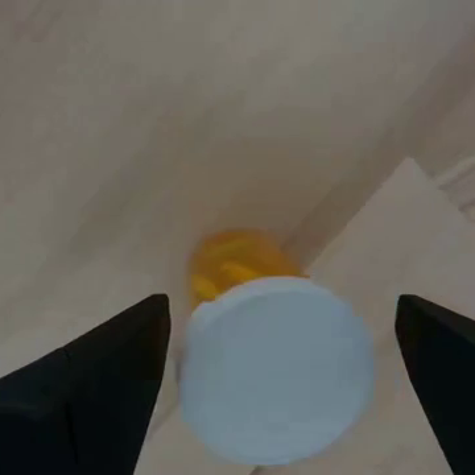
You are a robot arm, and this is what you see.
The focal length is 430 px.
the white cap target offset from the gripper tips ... Left: 0.00 metres, then down: 0.00 metres, then back: 0.02 metres
